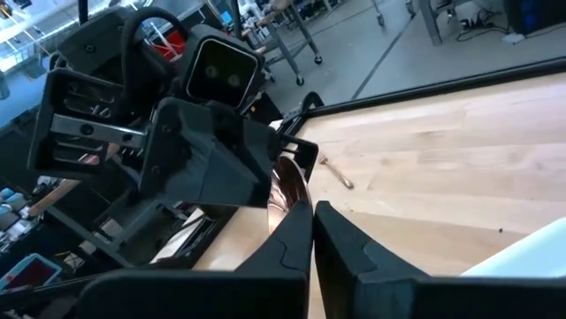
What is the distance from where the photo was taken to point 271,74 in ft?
14.723

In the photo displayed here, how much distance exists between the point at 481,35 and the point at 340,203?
8.895ft

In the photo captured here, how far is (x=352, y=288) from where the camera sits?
0.200ft

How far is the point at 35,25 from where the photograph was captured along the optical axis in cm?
351.0

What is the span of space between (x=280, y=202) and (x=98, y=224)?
3101 millimetres

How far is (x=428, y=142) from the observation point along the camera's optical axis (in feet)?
1.584

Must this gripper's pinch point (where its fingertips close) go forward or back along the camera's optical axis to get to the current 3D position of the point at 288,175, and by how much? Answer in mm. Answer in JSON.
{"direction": "forward", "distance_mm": 22}

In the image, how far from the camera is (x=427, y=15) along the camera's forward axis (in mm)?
2718

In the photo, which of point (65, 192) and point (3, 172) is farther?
point (3, 172)

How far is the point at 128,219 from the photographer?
268.8 centimetres

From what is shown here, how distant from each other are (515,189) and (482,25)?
2906 millimetres

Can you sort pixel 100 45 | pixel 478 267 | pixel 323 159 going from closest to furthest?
pixel 100 45, pixel 478 267, pixel 323 159

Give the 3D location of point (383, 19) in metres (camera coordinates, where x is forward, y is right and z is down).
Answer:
(3.997, 1.410, -1.993)

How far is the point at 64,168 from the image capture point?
157 millimetres

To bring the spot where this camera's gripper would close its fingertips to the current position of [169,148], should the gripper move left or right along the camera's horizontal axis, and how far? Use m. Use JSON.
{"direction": "left", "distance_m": 0.074}

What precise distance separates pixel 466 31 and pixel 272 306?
3.276 metres

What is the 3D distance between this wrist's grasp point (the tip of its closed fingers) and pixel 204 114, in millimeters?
94

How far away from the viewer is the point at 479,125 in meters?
0.446

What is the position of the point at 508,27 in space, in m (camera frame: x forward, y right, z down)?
(2.238, 1.776, -1.050)

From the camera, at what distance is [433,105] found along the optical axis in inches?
21.72

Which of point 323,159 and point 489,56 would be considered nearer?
point 323,159

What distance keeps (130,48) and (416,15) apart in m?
4.121

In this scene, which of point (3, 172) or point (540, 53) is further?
point (3, 172)

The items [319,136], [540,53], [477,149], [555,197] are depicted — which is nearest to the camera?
[555,197]

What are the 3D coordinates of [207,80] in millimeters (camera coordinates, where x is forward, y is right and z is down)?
(197, -52, -56)

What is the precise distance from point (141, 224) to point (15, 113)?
8.092 feet

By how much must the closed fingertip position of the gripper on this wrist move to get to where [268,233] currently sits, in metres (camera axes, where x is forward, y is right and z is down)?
(0.435, -0.038, 0.119)
